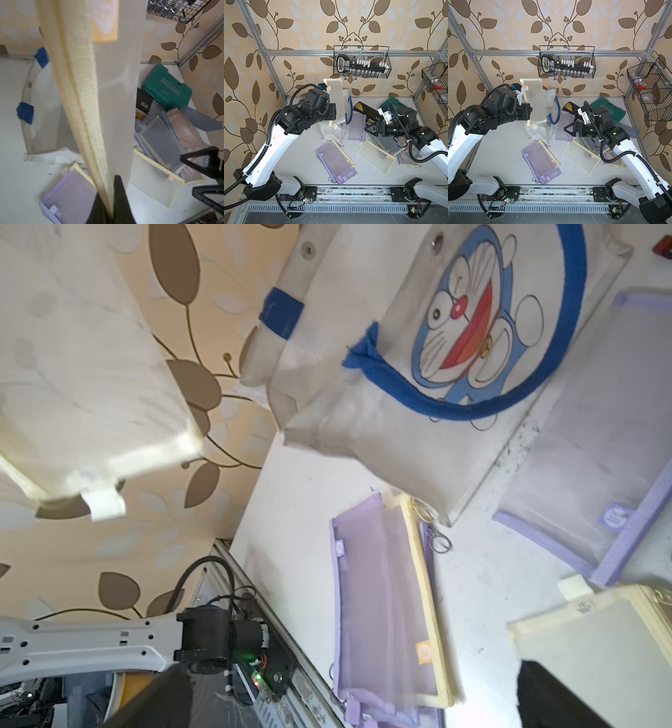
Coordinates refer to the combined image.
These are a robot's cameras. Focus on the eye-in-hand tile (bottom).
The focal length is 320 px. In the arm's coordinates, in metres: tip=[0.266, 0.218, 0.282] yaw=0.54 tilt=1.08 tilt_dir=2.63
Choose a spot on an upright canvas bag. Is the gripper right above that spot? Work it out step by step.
Upright canvas bag: pixel (379, 426)
Spot straight below the gripper: (562, 663)
Offset right in the image ≈ -0.064 m
Offset up in the image ≈ 0.171 m
Image right, in the arm's axes = (cos(yaw), sin(yaw)) = (cos(0.54), sin(0.54)) = (0.858, 0.514)
Image up, in the arm's axes = (-sin(yaw), cos(yaw)) = (-0.514, 0.858)
Move = offset right × image right + offset up × image up = -0.064 × (0.858, 0.514) + 0.171 × (-0.514, 0.858) = (-0.143, 0.114) m
Goal = tip + move = (0.266, 0.218) + (-0.143, 0.114) = (0.123, 0.332) m
Distance to move = √((-0.143)² + 0.114²) = 0.183 m
Lined up (within 0.02 m)? 0.183 ≥ 0.02, so no
